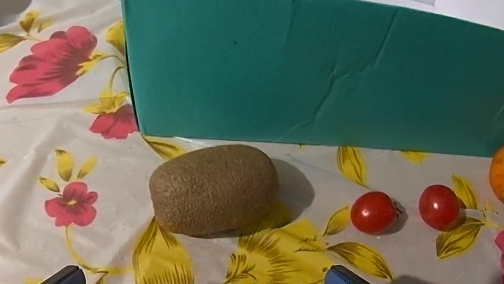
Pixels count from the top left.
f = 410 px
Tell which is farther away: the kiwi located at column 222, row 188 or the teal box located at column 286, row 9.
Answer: kiwi
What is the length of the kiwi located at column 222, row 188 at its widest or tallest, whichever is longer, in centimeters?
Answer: 6.4
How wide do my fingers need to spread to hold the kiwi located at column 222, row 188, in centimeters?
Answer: 4.4
